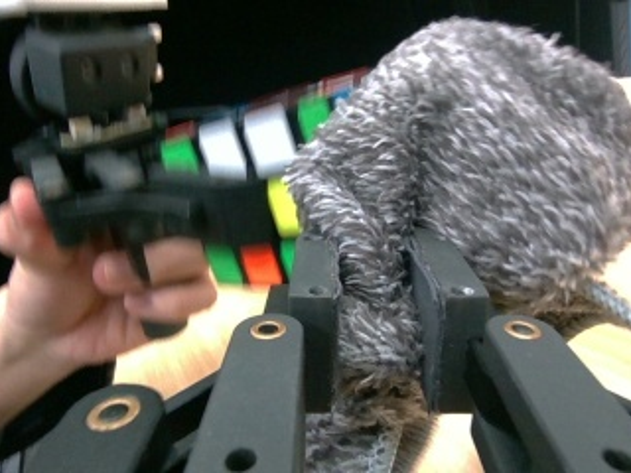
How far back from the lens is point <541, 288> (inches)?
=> Approximately 3 in.
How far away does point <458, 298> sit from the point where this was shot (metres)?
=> 0.07 m or so.
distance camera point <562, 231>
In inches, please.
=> 3 in from the camera.
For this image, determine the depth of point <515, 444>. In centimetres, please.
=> About 6 cm from the camera.
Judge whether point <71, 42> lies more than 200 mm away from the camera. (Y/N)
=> N
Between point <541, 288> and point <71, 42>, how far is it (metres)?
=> roughly 0.17 m
